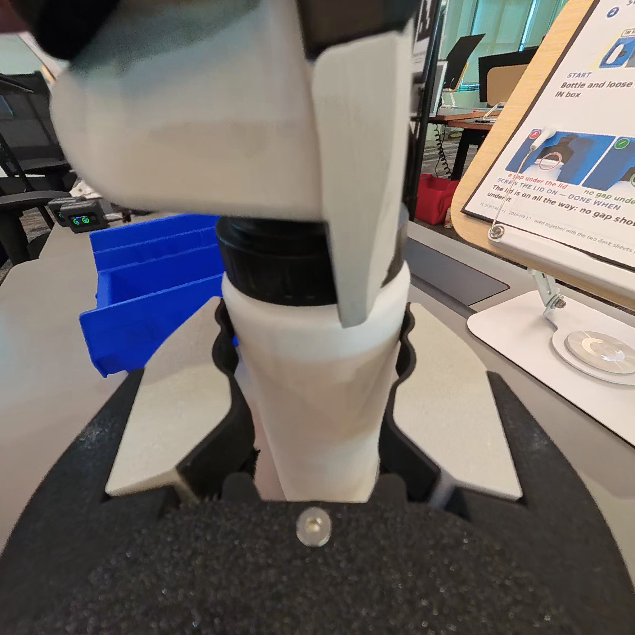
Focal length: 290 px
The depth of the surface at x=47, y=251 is 24.6 in.
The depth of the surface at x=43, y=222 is 102.1 in.
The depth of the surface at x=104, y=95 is 1.9 in.
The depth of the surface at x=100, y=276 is 15.5 in.
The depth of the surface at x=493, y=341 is 13.1 in.
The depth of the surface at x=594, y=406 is 10.2 in.
